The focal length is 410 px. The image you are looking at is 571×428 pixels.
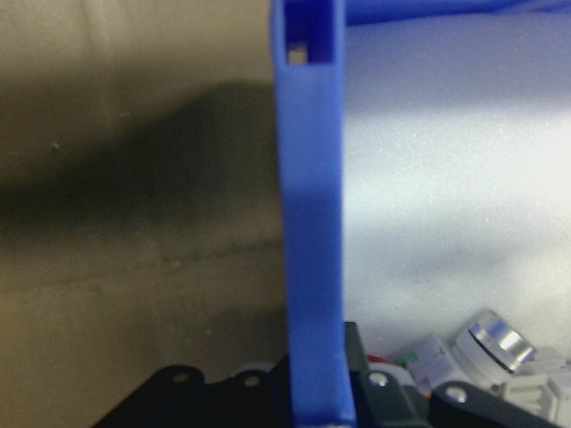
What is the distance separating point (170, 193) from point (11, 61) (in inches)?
3.62

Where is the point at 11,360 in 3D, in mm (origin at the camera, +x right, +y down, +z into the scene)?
(-150, 79, 221)

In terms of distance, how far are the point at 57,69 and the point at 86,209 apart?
2.65 inches

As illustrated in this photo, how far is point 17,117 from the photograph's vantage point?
7.60 inches

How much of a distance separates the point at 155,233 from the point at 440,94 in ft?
0.521

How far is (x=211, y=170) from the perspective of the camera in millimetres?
215

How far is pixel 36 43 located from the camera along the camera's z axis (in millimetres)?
187

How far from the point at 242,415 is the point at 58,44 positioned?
0.181m

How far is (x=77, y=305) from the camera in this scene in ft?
0.724

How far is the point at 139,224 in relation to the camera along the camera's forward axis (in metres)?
0.216

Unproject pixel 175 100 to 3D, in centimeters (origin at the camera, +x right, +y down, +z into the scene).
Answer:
(-5.6, -5.6, 20.3)

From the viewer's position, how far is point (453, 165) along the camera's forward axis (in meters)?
0.206

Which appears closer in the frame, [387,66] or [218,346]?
[387,66]

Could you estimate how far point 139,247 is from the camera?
219 mm

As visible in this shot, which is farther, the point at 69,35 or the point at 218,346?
the point at 218,346

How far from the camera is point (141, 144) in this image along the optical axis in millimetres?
206
